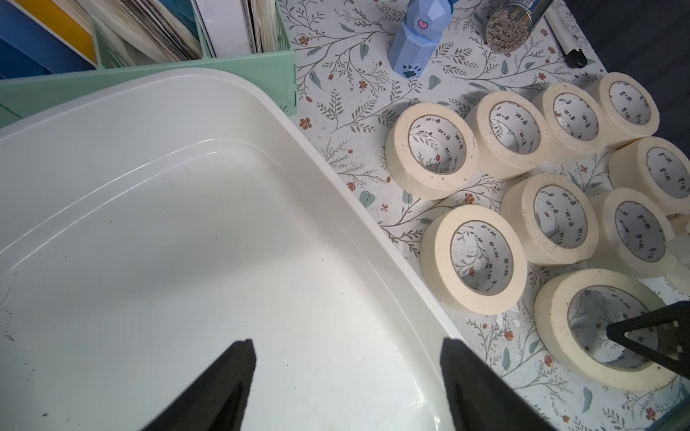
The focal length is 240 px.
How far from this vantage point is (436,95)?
0.376m

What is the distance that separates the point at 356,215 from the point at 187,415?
16.1 centimetres

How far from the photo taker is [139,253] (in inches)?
9.65

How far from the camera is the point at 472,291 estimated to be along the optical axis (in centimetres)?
26.3

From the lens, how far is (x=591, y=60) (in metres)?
0.467

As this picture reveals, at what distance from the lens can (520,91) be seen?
0.411 m

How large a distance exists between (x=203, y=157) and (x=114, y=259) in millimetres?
128

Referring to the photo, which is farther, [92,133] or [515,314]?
[515,314]

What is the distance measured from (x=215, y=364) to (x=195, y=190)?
0.241m

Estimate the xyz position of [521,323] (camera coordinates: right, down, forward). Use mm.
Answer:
(218, 125, 298)

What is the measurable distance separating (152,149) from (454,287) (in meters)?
0.337

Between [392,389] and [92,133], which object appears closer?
[92,133]

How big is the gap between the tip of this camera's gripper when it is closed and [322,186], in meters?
0.150

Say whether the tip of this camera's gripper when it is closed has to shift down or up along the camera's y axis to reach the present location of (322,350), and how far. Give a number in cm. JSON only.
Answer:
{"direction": "down", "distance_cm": 8.1}

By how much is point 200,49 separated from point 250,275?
22.7 cm

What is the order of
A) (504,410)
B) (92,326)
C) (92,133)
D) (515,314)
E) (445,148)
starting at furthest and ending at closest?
(445,148), (515,314), (92,326), (92,133), (504,410)

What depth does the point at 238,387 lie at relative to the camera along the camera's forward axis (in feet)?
0.274

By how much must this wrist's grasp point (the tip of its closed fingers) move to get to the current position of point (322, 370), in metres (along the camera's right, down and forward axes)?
(-0.023, 0.098, 0.150)

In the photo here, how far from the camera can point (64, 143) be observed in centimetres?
19.3

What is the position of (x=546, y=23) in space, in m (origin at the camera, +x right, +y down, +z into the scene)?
(0.396, -0.351, 0.473)

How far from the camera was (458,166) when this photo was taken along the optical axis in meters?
0.312

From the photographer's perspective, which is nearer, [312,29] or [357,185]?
[357,185]

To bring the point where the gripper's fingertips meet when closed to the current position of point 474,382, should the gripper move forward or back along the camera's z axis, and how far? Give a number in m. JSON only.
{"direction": "back", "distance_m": 0.024}

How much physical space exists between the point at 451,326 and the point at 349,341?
11.1 centimetres

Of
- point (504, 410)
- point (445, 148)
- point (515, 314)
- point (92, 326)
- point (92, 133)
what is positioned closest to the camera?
point (504, 410)

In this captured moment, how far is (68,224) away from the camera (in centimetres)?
24.0

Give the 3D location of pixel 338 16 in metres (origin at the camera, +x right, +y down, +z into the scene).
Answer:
(-0.009, -0.295, 0.384)
